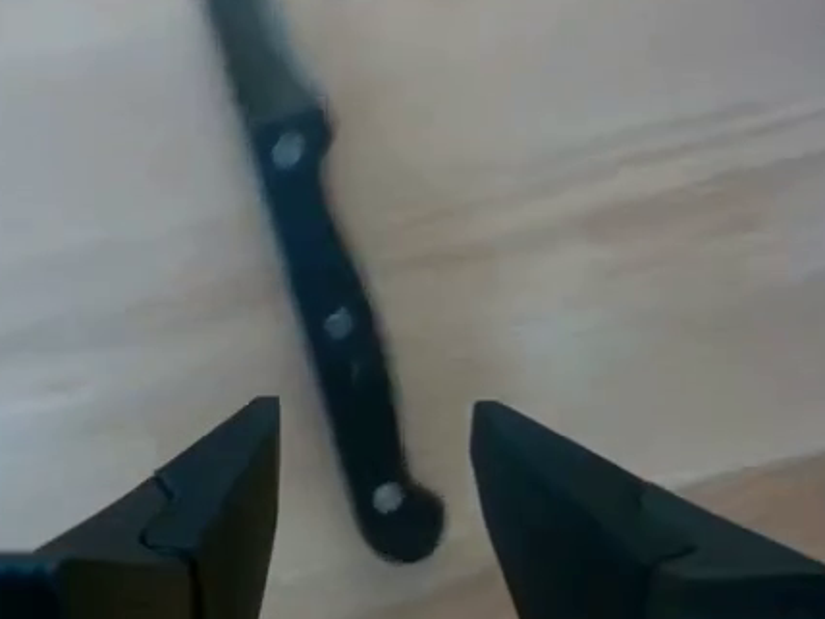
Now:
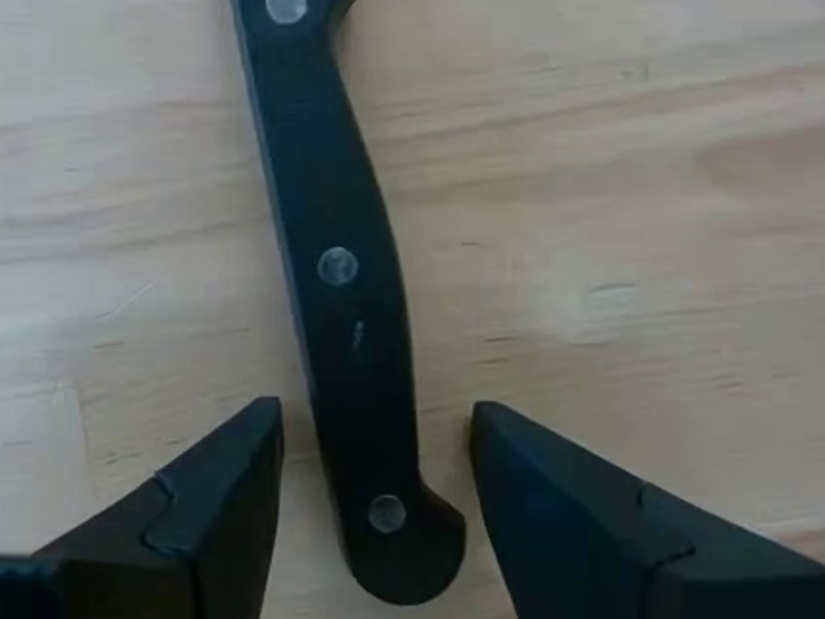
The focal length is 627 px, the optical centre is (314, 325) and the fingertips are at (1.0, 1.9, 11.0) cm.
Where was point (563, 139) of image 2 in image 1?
[486, 220]
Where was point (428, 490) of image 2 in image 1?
[413, 480]
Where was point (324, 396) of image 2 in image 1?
[337, 416]
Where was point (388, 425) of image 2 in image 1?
[382, 434]
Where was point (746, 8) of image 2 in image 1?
[594, 125]
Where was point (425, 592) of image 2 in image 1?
[415, 556]
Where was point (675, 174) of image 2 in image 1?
[563, 237]
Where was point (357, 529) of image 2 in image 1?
[367, 509]
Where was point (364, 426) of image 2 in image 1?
[365, 437]
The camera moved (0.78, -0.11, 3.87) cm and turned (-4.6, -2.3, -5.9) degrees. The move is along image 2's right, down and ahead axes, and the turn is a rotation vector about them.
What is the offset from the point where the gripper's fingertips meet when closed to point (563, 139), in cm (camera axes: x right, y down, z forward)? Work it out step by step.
In image 1: (486, 220)
Lens distortion: small
Without the rotation = (486, 220) rotated by (4.6, 2.3, 5.9) degrees = (529, 186)
Disparity in y = 186 - 139 = 47 px
Pixels from centre = 186 - 325 = -139 px
Depth = (focal length * move down - pixels from centre * move ahead) / disparity = (627 * (-0.11) - (-139) * 3.87) / 47 = (-68.97 - (-537.93)) / 47 = 468.96 / 47 = 10.0 cm
Right of the camera = (x - centre x) * depth / focal length = (563 - 314) * 10.0 / 627 = 4.0 cm
Down from the camera = (y - centre y) * depth / focal length = (139 - 325) * 10.0 / 627 = -3.0 cm
Offset = (right, down, depth) - fingertips = (4.0, -3.0, 10.0) - (1.0, 1.9, 11.0) = (3.0, -4.9, -1.0) cm
Between the fingers? no
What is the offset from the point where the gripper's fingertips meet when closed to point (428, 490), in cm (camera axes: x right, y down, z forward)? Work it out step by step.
In image 1: (413, 480)
Lens distortion: small
Without the rotation = (413, 480) rotated by (4.6, 2.3, 5.9) degrees = (423, 439)
Disparity in y = 439 - 490 = -51 px
Pixels from centre = 439 - 325 = 114 px
Depth = (focal length * move down - pixels from centre * move ahead) / disparity = (627 * (-0.11) - 114 * 3.87) / (-51) = (-68.97 - 441.18) / (-51) = -510.15 / (-51) = 10.0 cm
Right of the camera = (x - centre x) * depth / focal length = (428 - 314) * 10.0 / 627 = 1.8 cm
Down from the camera = (y - centre y) * depth / focal length = (490 - 325) * 10.0 / 627 = 2.6 cm
Offset = (right, down, depth) - fingertips = (1.8, 2.6, 10.0) - (1.0, 1.9, 11.0) = (0.8, 0.7, -1.0) cm
Between the fingers? yes
